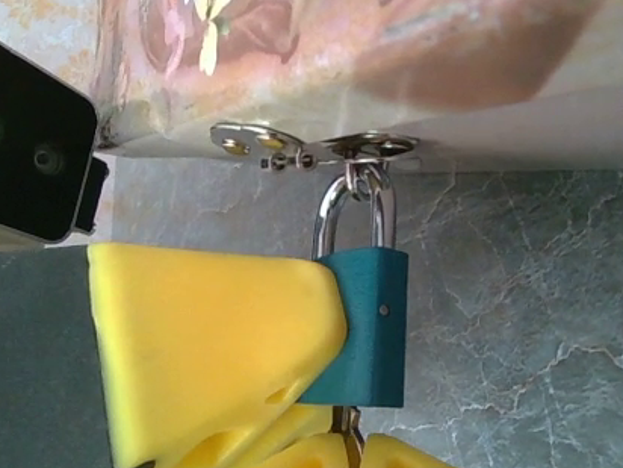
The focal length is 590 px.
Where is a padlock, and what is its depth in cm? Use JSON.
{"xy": [365, 376], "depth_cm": 9.1}
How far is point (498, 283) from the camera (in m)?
0.151
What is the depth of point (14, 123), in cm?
14.2
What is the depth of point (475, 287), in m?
0.158
